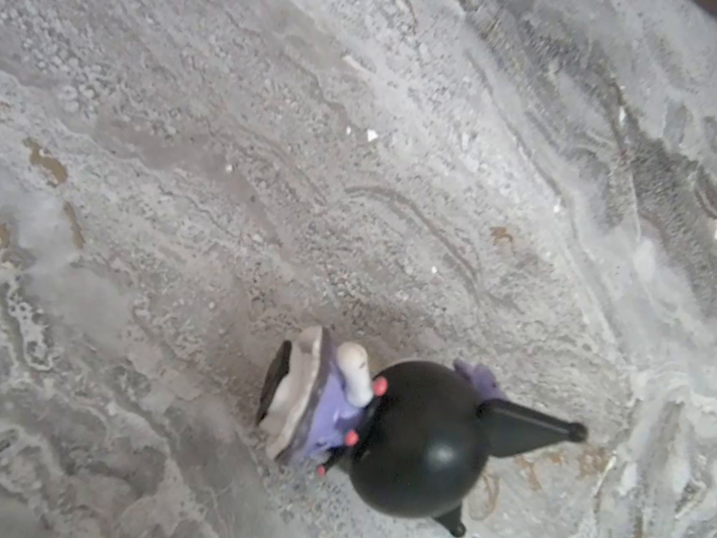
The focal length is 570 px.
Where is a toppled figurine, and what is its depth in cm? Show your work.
Pixel: (416, 424)
Edge pixels: (389, 514), (440, 365)
Apparent size = √((440 - 389)² + (514 - 365)²) = 157 px
True size ≈ 3.3 cm
Distance from the camera = focal length · true size / apparent size = 570 · 3.3 / 157 = 12.0 cm
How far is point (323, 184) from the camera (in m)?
0.16
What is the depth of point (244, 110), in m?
0.15
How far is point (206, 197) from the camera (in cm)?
14.6
